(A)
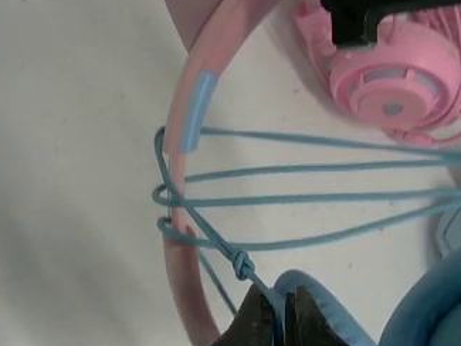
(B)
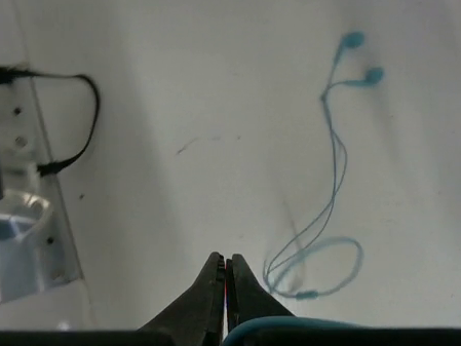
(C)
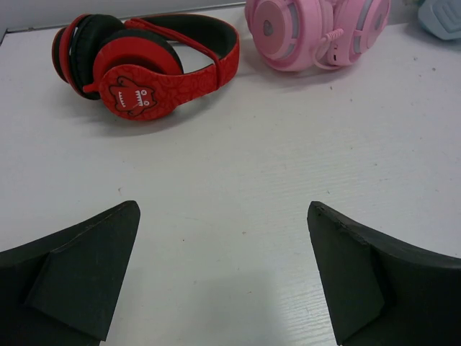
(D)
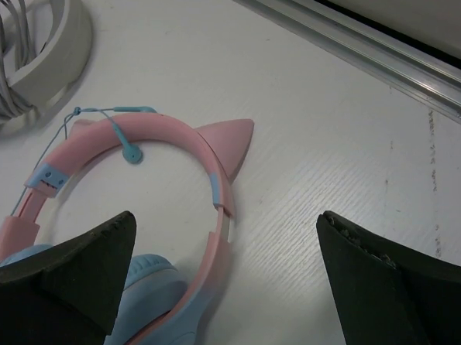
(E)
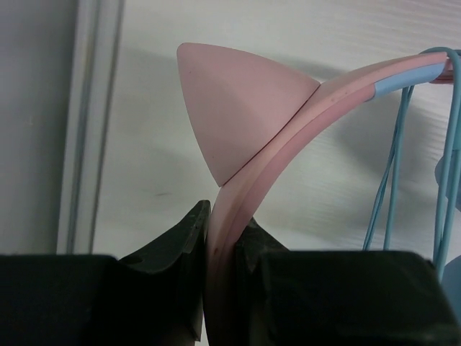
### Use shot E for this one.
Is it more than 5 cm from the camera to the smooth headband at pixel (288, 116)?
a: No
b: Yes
b

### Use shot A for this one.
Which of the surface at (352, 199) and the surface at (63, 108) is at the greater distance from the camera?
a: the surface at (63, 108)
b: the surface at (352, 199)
b

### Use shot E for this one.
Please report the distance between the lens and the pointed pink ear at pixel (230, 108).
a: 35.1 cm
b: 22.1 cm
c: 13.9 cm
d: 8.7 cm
d

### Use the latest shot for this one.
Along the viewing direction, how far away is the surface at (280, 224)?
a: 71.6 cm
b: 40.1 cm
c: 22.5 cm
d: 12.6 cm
c

